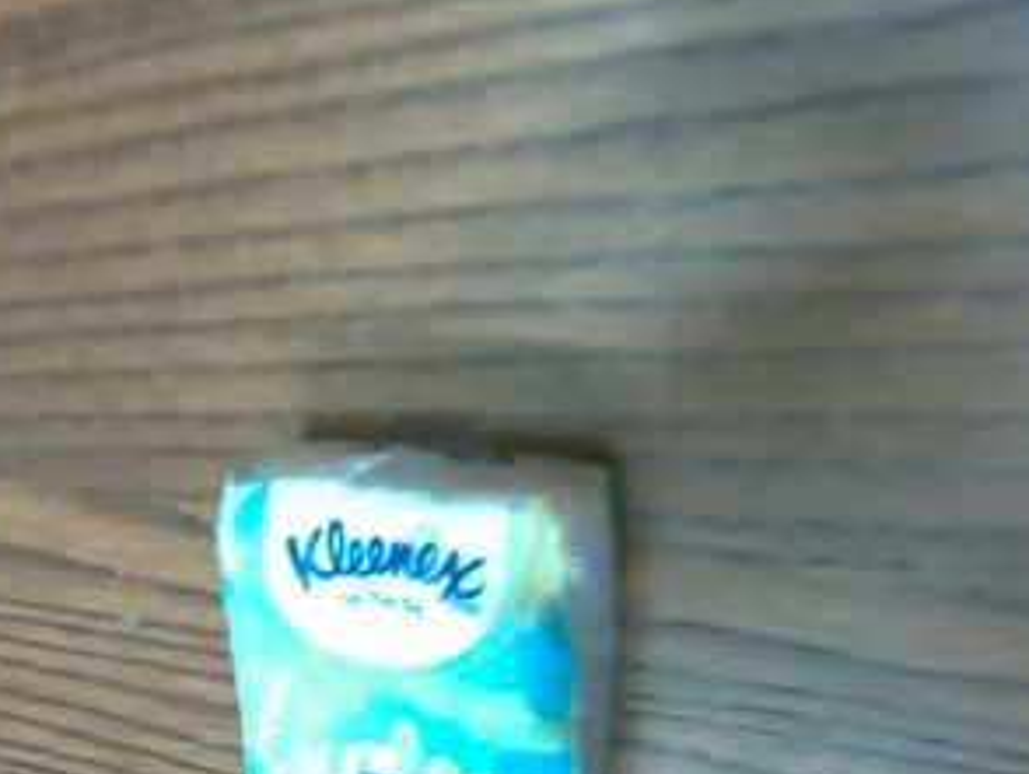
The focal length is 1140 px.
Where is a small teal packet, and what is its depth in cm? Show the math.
Position in the image: (414, 562)
Endpoints: (239, 700), (607, 700)
Apparent size = 607 - 239 = 368 px
Physical size ≈ 5.3 cm
Distance from the camera = focal length · physical size / apparent size = 1140 · 5.3 / 368 = 16.4 cm
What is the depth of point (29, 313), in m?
0.194
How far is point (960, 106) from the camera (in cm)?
14.1
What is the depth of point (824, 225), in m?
0.150
